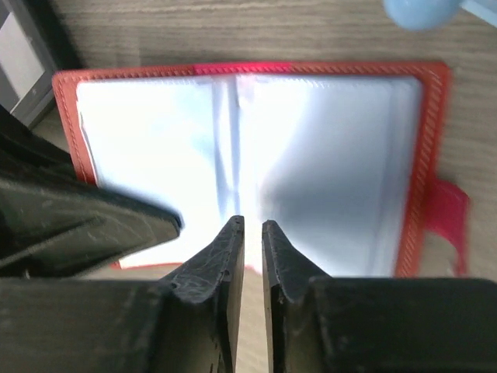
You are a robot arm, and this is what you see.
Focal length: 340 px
tool tip to the wallet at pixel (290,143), distance please
Answer in mm. No need to be exact. Answer: 40 mm away.
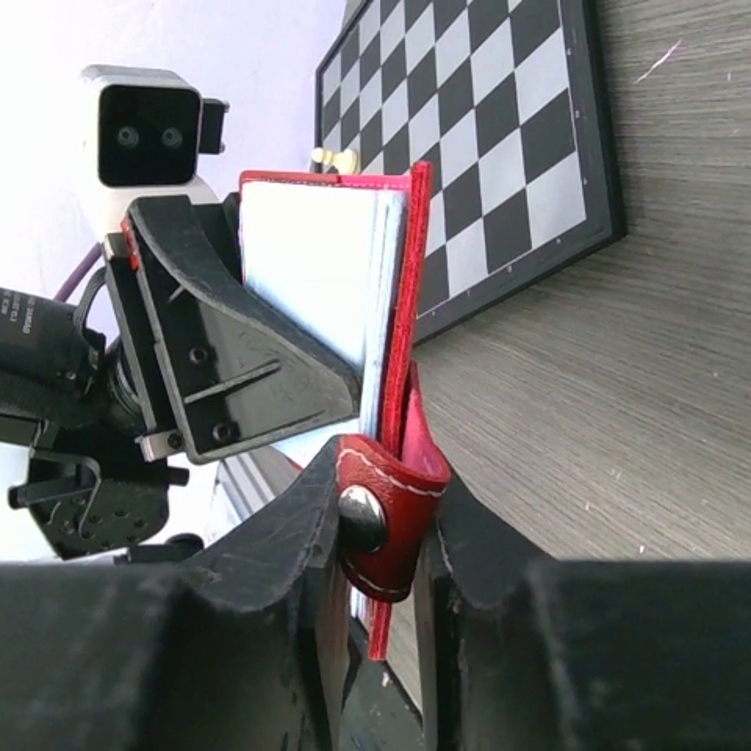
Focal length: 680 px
tool tip to the chessboard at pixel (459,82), distance please
Answer in mm. No need to be exact. Answer: 326 mm away.
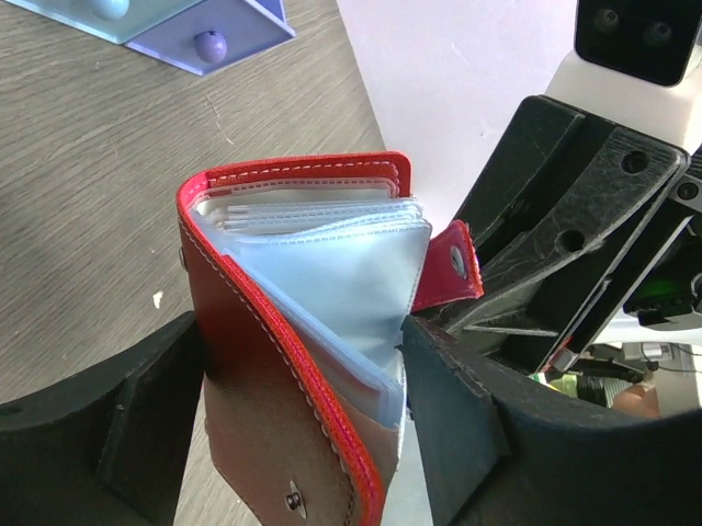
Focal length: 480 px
tool tip to the wallet, distance please
Answer in mm. No need to be exact. Answer: 38 mm away.
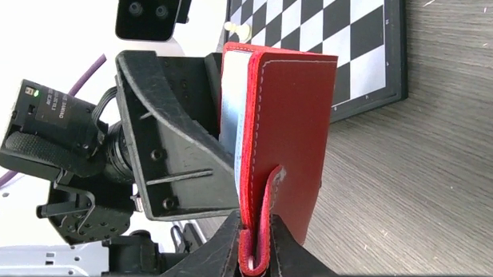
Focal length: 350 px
tool tip to the chessboard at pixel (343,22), distance please
Answer in mm. No need to be exact. Answer: 243 mm away.
